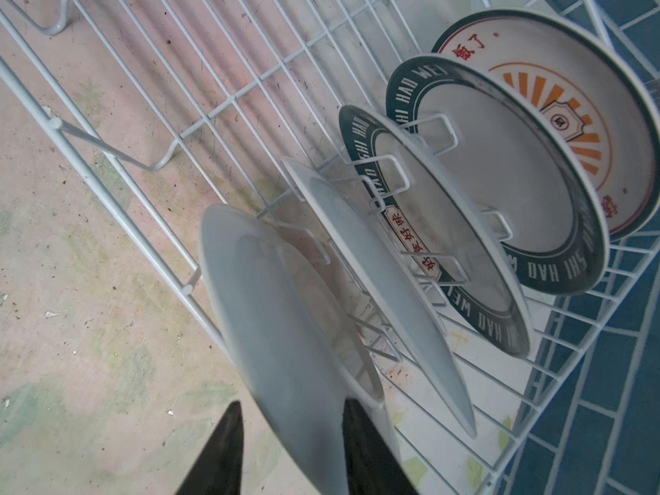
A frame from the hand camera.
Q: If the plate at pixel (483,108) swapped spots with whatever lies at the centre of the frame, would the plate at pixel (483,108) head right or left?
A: Left.
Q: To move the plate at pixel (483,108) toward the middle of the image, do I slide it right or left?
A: Left.
